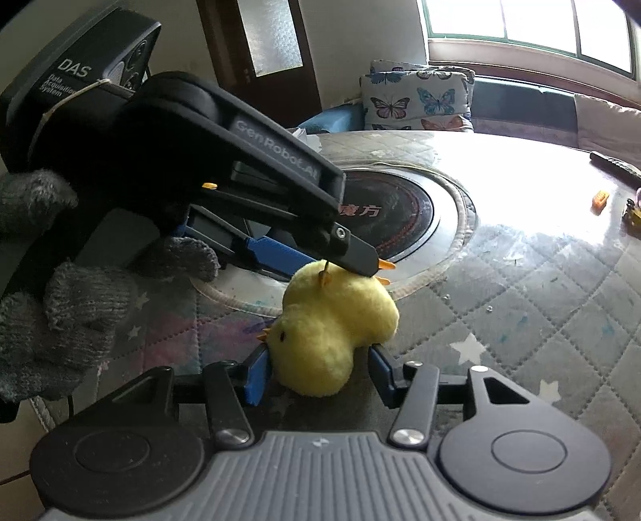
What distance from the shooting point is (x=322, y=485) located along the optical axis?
4.3cm

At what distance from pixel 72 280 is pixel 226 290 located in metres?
0.178

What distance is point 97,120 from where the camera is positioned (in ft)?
0.220

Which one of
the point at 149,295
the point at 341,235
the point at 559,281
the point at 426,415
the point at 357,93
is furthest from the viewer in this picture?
the point at 357,93

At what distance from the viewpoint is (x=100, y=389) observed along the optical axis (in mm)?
182

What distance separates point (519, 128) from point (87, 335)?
1916 mm

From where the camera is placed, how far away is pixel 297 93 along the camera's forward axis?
6.483ft

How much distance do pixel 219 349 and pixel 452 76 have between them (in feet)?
5.393

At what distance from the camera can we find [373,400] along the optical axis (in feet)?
0.494

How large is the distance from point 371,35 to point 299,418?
205.2 centimetres

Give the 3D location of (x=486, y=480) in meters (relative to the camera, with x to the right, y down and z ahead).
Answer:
(0.031, 0.038, 0.039)

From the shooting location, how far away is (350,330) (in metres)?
0.134

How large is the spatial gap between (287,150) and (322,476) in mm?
93

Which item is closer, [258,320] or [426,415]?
[426,415]

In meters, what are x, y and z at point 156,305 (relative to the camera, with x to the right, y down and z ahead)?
(-0.154, 0.026, 0.250)

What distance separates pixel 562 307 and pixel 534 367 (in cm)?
6.0

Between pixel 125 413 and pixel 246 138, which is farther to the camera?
pixel 246 138

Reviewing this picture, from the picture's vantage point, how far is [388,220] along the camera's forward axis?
0.291m

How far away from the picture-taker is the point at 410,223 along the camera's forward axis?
0.917 ft

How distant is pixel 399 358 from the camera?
0.168m

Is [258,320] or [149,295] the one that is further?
[149,295]

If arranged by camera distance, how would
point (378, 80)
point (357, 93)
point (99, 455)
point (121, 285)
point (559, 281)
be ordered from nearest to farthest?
point (99, 455), point (121, 285), point (559, 281), point (378, 80), point (357, 93)

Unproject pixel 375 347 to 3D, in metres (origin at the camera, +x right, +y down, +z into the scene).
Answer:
(0.024, 0.031, 0.126)
